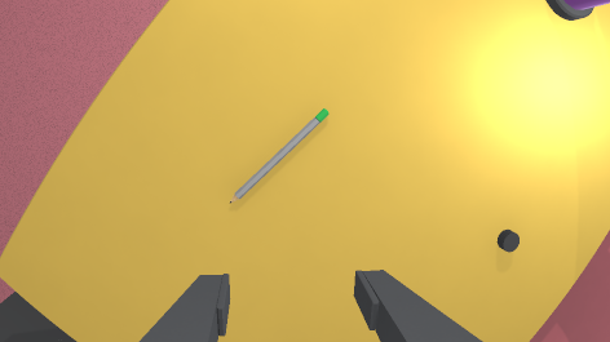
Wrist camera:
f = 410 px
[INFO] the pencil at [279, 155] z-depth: 16.1 inches
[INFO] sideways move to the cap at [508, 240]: right: 11.0 inches
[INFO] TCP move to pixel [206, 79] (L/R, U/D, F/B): left: 2.5 inches, up: 3.0 inches and forward: 11.6 inches
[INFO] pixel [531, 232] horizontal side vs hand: right
